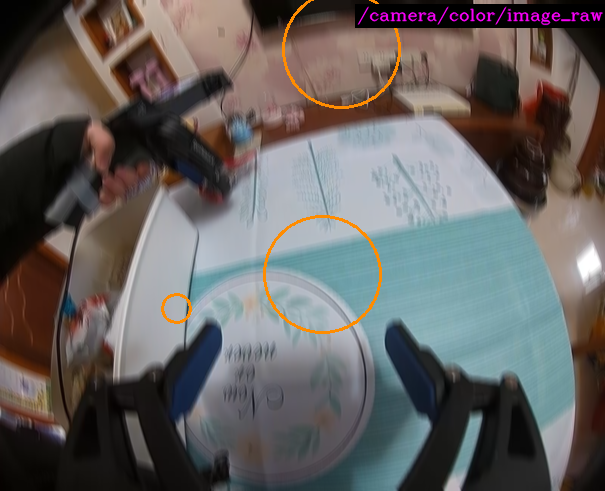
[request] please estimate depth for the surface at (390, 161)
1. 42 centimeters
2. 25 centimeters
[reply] 2.
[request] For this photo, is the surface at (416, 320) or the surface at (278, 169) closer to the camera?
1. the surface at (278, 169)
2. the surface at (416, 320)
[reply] 2.
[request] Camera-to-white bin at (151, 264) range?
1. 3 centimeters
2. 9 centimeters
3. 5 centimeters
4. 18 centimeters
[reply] 4.
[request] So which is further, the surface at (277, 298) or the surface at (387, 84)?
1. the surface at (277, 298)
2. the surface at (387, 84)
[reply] 2.
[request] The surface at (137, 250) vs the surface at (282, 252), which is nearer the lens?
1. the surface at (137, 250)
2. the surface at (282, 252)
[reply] 1.
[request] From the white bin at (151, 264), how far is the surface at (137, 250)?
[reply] 2 centimeters
